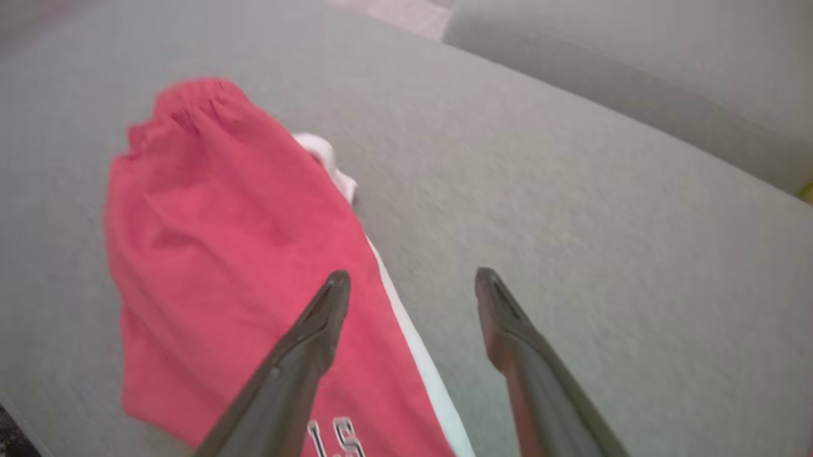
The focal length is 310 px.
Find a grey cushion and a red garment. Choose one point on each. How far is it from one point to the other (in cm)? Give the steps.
Grey cushion: pixel (695, 65), depth ≈ 38.6 cm
Red garment: pixel (232, 227), depth ≈ 16.9 cm
Gap in the image plane ≈ 52.3 cm
Depth gap = 38.6 - 16.9 = 21.7 cm
Total distance = √(gap in the image plane² + depth gap²) = √(52.3² + 21.7²) = 56.6 cm
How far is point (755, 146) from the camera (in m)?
0.377
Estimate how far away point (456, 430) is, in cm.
15.4
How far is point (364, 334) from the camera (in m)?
0.164
